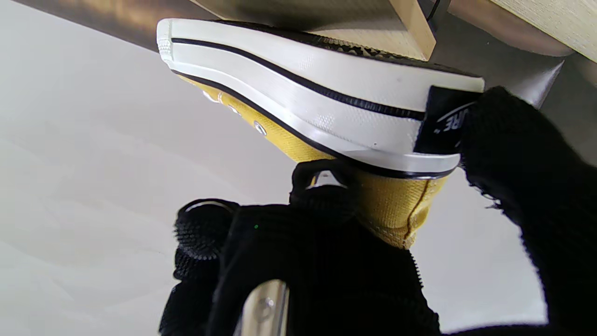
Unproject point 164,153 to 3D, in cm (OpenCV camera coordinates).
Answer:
(-16.5, -1.4, 29.9)

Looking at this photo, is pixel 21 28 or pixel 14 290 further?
pixel 14 290

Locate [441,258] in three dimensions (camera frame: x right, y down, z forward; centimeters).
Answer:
(20.8, 14.1, 38.6)

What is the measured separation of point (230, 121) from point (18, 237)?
0.934ft

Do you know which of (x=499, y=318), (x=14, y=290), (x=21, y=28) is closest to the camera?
(x=21, y=28)

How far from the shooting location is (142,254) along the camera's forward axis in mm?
319

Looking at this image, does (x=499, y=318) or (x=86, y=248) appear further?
(x=499, y=318)

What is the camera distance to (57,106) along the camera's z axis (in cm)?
27.0

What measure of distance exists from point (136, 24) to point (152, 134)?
0.113 metres

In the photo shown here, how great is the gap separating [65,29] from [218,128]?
0.177 meters

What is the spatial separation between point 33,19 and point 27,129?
0.113 m

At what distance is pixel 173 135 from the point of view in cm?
29.6

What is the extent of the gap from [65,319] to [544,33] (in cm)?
71.4

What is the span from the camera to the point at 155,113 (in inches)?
11.35

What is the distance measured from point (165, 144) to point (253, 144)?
4.01 inches

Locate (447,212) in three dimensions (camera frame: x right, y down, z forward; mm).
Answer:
(209, 69, 373)

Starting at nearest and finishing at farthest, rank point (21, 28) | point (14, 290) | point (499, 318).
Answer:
1. point (21, 28)
2. point (14, 290)
3. point (499, 318)

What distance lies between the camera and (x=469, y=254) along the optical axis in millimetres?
391

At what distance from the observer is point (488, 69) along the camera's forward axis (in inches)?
13.50

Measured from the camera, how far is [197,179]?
31.1 cm

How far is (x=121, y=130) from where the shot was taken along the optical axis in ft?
0.939

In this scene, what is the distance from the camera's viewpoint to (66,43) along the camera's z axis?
10.16 inches

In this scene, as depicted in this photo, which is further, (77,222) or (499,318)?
(499,318)
